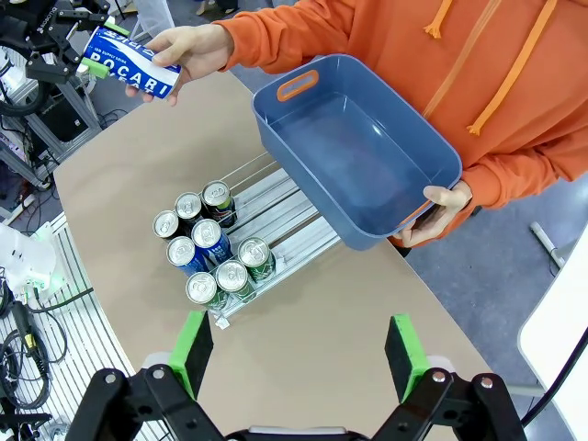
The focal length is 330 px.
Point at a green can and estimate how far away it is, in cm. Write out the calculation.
Position in the image: (203, 289)
Endpoints: (200, 304), (214, 278)
Size in pixels = √((214 − 200)² + (304 − 278)²) = 30 px
Actual size ≈ 4.8 cm
Distance from the camera = focal length × actual size ÷ size in pixels = 330 × 4.8 ÷ 30 = 52.8 cm
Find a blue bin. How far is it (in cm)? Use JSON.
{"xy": [362, 153], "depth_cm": 52.0}
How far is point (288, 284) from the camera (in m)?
0.653
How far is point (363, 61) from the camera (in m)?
0.537
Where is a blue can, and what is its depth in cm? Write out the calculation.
Position in the image: (209, 238)
Endpoints: (201, 249), (224, 232)
Size in pixels = √((224 − 201)² + (249 − 232)²) = 29 px
Actual size ≈ 4.8 cm
Distance from the camera = focal length × actual size ÷ size in pixels = 330 × 4.8 ÷ 29 = 54.6 cm
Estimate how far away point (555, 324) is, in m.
0.599
